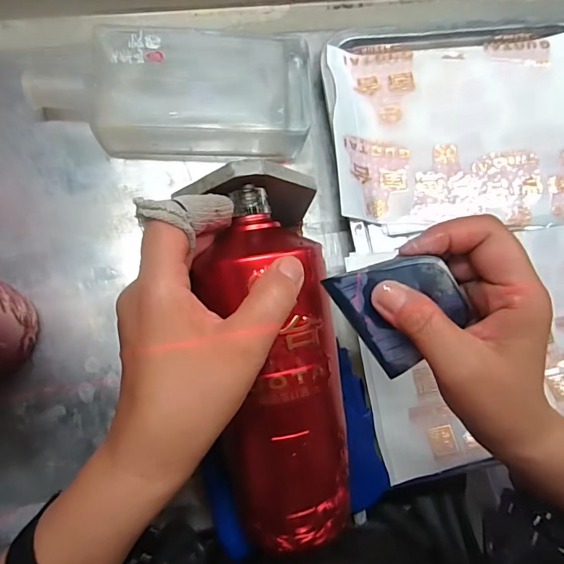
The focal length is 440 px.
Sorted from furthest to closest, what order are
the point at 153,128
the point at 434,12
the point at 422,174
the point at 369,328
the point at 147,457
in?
the point at 434,12, the point at 422,174, the point at 153,128, the point at 369,328, the point at 147,457

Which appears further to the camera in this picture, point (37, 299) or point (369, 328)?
point (37, 299)

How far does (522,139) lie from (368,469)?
33.4cm

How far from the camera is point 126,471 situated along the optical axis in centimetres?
20.4

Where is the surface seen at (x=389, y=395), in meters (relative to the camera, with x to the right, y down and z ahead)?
(0.086, 0.091, 0.350)

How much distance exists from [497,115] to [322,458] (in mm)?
357

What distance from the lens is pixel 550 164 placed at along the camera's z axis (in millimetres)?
420

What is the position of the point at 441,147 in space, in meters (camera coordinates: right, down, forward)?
(0.148, -0.125, 0.406)

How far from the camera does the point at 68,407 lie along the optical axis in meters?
0.341

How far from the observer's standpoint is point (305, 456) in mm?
265

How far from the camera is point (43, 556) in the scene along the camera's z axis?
0.211m

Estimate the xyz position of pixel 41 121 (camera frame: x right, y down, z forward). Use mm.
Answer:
(-205, -136, 372)

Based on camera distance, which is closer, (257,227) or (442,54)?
(257,227)

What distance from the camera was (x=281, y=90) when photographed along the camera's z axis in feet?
1.172

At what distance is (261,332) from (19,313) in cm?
20.3

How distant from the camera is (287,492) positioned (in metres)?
0.264

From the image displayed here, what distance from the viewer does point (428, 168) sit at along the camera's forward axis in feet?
1.321

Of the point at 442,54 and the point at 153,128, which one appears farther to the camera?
the point at 442,54

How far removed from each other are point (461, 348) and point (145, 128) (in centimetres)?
28.3

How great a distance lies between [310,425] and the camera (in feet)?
0.872

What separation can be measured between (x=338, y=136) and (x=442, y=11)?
206 millimetres

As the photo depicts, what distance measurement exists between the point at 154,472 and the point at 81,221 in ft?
0.784

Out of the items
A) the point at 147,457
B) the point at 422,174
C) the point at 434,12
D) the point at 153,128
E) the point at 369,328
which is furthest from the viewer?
the point at 434,12
